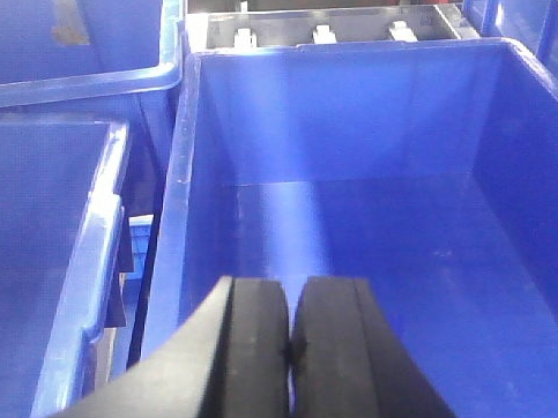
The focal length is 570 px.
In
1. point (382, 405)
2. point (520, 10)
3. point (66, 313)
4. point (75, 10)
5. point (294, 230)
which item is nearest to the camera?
point (382, 405)

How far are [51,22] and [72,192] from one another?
0.36 m

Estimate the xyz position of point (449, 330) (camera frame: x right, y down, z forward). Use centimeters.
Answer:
(15.1, 10.7, 51.2)

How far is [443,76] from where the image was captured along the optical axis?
0.61 metres

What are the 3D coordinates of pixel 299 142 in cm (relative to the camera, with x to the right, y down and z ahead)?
(2.4, -7.6, 64.7)

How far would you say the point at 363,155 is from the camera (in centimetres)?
66.3

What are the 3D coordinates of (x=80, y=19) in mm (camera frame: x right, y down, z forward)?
(-244, -234, 697)

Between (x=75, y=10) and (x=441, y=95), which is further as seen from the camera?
(x=75, y=10)

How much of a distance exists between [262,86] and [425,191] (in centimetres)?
22.6

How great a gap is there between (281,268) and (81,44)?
16.46 inches

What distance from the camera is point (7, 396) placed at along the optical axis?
45.9 cm

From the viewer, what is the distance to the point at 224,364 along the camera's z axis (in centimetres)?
9.4

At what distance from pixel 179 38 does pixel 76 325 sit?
1.103 feet

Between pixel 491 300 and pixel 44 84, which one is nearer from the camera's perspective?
pixel 44 84

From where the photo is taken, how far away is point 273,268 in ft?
1.89

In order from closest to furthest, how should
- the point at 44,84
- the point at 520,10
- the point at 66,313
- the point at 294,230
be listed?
the point at 66,313
the point at 44,84
the point at 294,230
the point at 520,10

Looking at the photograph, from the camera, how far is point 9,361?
0.48m

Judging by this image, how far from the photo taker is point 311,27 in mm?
1059

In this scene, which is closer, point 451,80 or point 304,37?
point 451,80

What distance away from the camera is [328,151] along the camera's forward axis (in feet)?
2.16

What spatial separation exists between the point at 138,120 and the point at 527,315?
390mm

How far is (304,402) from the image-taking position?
0.272 ft

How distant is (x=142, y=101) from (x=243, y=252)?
187 millimetres
